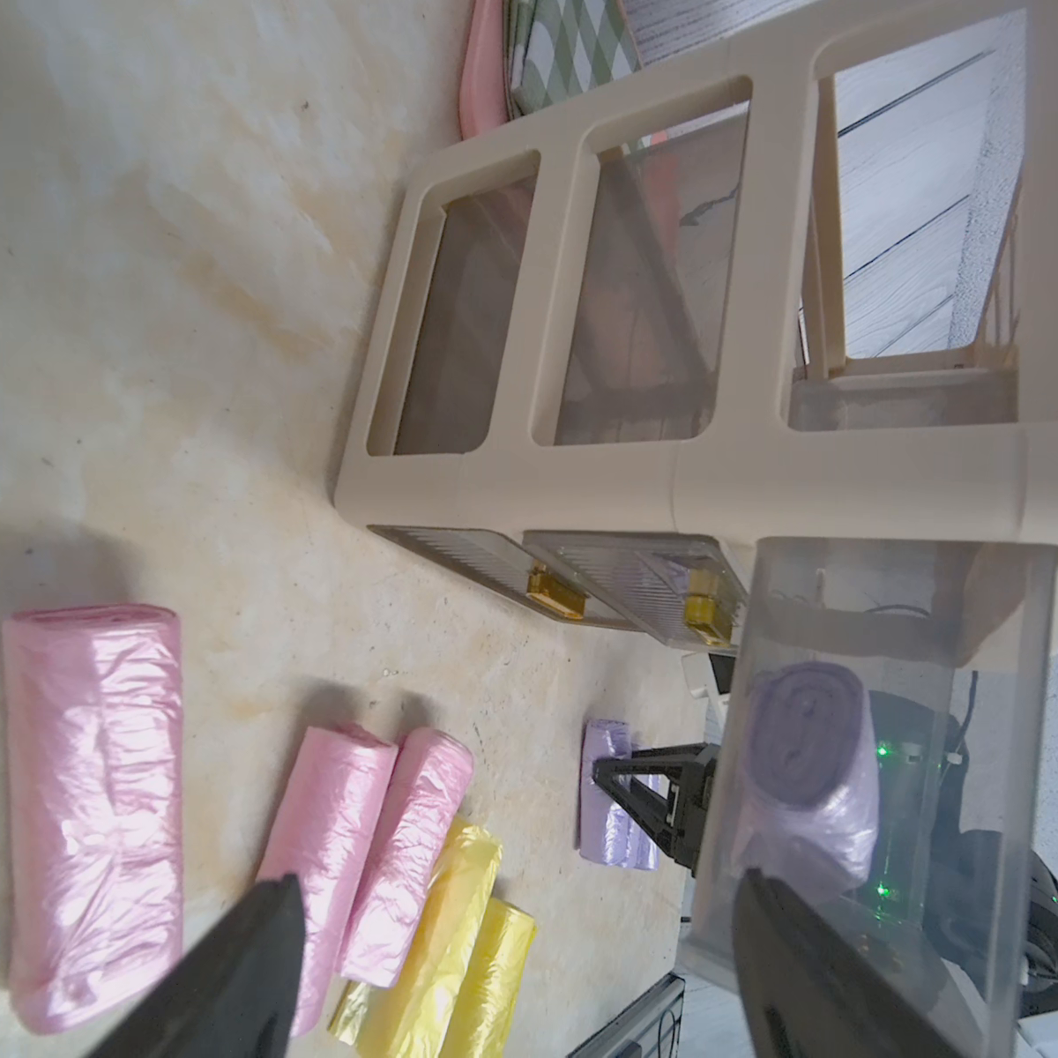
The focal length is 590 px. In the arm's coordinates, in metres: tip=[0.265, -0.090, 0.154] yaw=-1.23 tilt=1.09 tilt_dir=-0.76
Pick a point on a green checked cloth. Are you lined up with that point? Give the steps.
Green checked cloth: at (567, 38)
Where the gripper would land if lowered straight down: (120, 752)
Offset right in the image: about 0.260 m
Offset up in the image: about 0.325 m
Image right, in the arm's axes = (cos(yaw), sin(yaw)) = (cos(-1.23), sin(-1.23)) = (0.334, -0.942)
Image up, in the arm's axes = (-sin(yaw), cos(yaw)) = (0.942, 0.334)
Move = offset right * image right + offset up * image up = 0.260 * (0.334, -0.942) + 0.325 * (0.942, 0.334) = (0.393, -0.136) m
New position = tip + move = (0.265, -0.090) + (0.393, -0.136) = (0.658, -0.226) m
Length of the move = sqrt(0.393^2 + (-0.136)^2) = 0.416 m
Lined up (within 0.02 m)? 0.416 >= 0.02, so no
